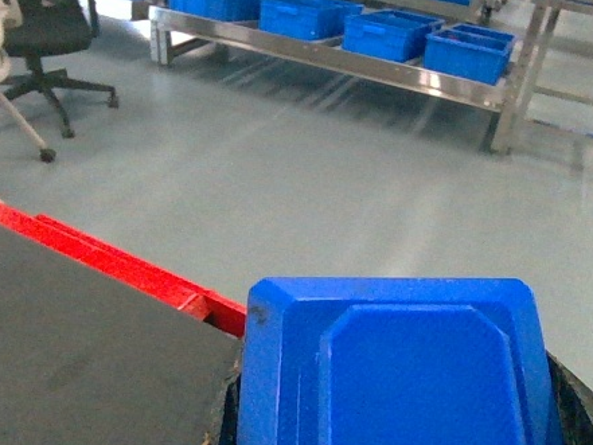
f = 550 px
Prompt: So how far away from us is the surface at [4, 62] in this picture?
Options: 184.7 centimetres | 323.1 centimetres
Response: 184.7 centimetres

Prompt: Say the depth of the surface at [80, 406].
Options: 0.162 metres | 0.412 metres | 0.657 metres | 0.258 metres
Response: 0.412 metres

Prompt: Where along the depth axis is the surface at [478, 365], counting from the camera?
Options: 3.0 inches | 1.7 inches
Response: 3.0 inches

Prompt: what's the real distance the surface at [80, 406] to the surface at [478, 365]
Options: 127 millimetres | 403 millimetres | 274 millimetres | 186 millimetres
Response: 403 millimetres

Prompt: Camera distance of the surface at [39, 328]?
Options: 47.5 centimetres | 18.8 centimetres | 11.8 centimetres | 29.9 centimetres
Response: 47.5 centimetres

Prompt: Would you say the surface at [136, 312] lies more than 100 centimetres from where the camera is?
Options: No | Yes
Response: No

